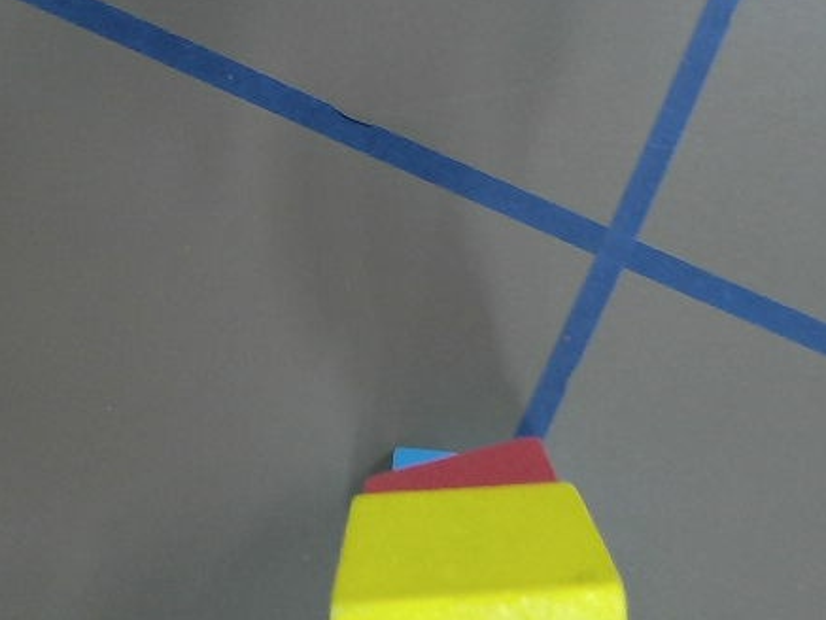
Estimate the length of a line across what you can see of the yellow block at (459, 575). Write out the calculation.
Actual size ≈ 4.9 cm
Endpoints: (339, 575), (619, 575)
Size in pixels = 619 - 339 = 280 px
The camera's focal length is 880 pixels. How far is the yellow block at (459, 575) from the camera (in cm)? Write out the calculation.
Distance = focal length × actual size / size in pixels = 880 × 4.9 / 280 = 15.4 cm
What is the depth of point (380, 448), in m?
0.291
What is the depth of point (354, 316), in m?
0.288
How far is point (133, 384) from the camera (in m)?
0.285
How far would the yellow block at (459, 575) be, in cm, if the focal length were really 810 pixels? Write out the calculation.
Distance = focal length × actual size / size in pixels = 810 × 4.9 / 280 = 14.2 cm
